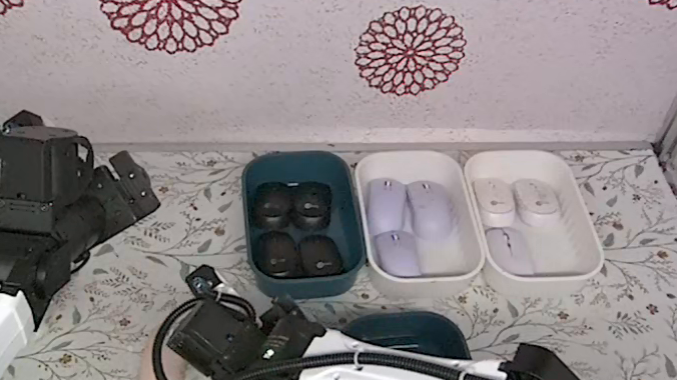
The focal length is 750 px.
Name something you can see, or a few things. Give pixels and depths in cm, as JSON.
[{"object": "large purple mouse bottom", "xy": [434, 206], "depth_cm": 112.1}, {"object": "black mouse", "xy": [267, 202], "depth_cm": 113.0}]
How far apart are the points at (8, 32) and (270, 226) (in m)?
0.486
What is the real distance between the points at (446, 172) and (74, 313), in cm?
58.3
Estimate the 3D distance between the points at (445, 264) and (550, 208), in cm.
19.2
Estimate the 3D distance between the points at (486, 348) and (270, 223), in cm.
35.7
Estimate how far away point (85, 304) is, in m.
1.050
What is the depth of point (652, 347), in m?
1.003
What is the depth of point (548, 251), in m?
1.101
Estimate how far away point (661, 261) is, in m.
1.095
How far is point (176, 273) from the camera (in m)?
1.076
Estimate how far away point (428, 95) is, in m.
1.208
